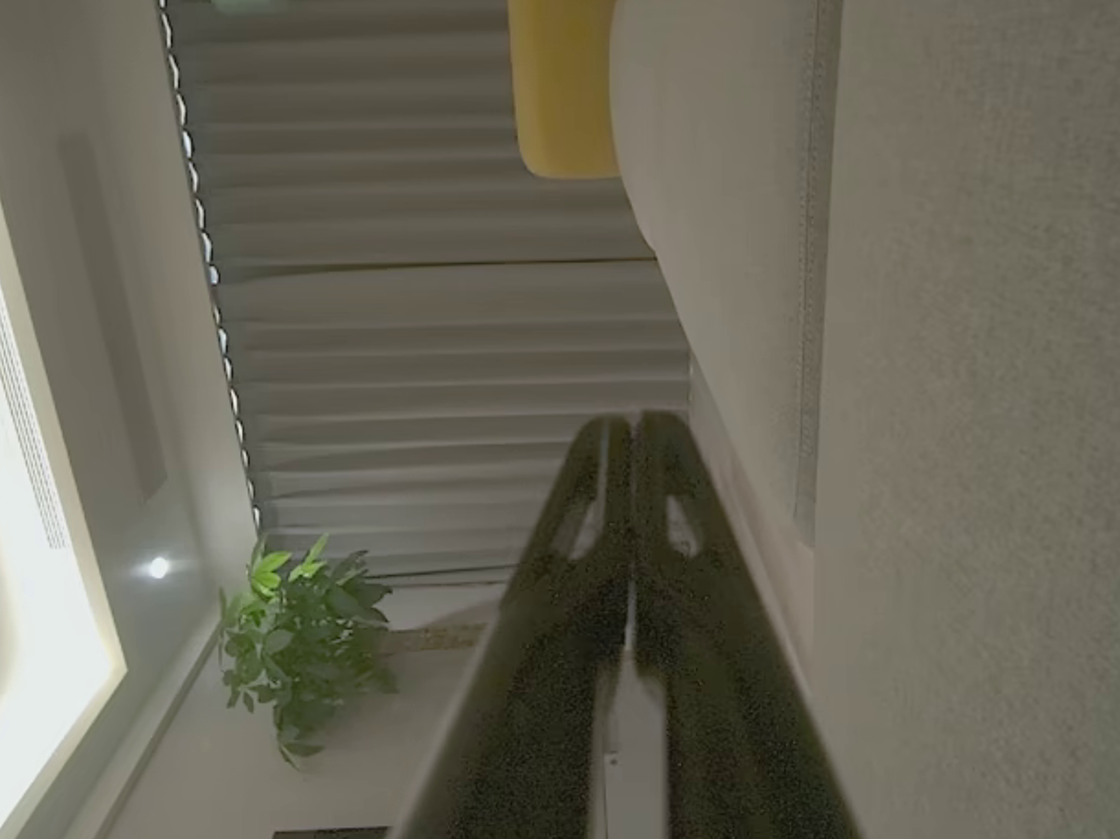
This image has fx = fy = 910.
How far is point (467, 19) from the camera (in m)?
3.602
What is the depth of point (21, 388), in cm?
282.6
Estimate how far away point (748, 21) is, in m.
0.688
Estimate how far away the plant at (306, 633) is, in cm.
335.3
